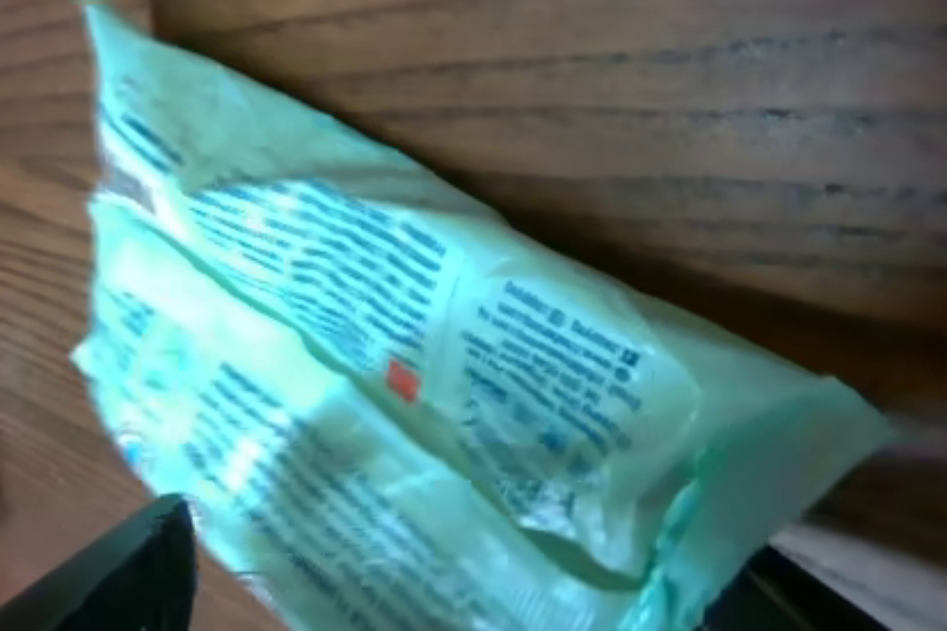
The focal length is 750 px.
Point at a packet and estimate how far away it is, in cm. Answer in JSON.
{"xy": [488, 456], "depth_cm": 9.4}
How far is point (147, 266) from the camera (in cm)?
12.1
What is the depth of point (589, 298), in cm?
8.6
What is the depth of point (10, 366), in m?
0.213
